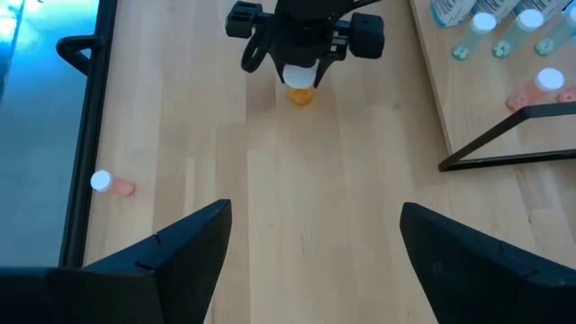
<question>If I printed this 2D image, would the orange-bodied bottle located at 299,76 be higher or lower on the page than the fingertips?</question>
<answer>higher</answer>
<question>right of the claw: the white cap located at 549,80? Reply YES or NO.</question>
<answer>YES</answer>
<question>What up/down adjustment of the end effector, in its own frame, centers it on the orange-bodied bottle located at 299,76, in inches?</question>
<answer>up by 1.3 inches</answer>
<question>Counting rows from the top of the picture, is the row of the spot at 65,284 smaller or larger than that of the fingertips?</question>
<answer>larger</answer>
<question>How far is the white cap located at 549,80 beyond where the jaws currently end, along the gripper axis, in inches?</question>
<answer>about 9.4 inches</answer>
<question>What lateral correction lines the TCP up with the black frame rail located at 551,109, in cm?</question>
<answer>right by 20.6 centimetres</answer>
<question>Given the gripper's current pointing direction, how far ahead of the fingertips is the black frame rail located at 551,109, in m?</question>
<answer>about 0.145 metres</answer>
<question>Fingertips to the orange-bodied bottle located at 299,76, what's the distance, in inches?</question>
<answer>about 12.2 inches</answer>
